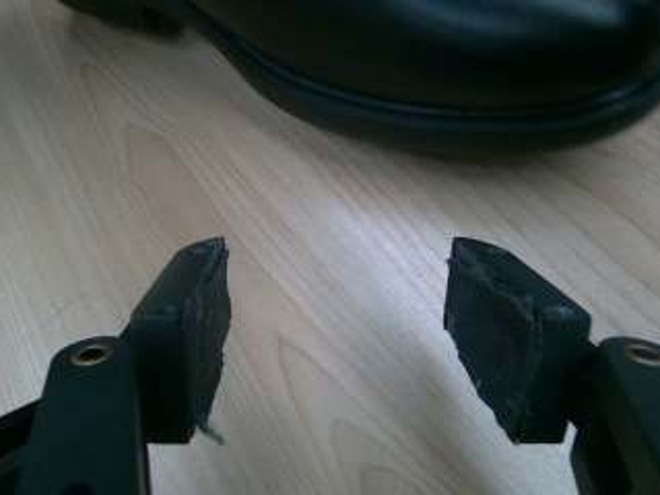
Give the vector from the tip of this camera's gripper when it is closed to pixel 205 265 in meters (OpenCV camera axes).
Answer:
(-0.025, -0.003, -0.031)

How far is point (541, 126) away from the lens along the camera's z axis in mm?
136

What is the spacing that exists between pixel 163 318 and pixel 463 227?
4.62 inches

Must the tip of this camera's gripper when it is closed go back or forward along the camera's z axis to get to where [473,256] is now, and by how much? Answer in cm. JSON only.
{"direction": "back", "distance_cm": 2.2}

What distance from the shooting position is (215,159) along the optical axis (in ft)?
0.611

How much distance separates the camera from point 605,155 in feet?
0.528

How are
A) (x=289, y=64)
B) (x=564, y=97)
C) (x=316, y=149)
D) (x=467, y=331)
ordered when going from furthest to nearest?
1. (x=316, y=149)
2. (x=289, y=64)
3. (x=564, y=97)
4. (x=467, y=331)

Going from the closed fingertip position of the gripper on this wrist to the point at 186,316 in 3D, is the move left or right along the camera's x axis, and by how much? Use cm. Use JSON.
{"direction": "left", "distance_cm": 2.4}

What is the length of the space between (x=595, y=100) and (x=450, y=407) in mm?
98

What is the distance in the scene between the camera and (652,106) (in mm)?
138

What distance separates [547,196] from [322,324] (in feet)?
0.289

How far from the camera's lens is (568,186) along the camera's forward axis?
0.518ft

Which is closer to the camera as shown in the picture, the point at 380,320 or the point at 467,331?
the point at 467,331

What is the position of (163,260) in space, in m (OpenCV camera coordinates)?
(-0.064, 0.005, 0.169)

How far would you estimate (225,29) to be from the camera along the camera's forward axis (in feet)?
0.545

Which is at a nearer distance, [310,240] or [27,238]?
[310,240]

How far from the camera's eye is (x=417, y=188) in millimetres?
166

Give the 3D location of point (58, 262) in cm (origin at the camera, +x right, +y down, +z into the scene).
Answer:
(-11.1, 0.6, 17.6)

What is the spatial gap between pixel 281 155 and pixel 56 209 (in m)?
0.102

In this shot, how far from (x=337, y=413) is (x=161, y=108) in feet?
0.512

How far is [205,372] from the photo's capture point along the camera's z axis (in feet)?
0.250

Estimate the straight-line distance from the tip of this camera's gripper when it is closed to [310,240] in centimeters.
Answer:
5.2

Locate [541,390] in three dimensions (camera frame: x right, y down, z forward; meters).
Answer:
(0.034, 0.023, 0.074)

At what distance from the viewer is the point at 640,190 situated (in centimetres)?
15.4

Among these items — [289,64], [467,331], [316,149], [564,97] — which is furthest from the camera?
[316,149]

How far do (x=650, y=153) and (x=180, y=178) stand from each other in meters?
0.174

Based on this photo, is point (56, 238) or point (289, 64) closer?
point (289, 64)
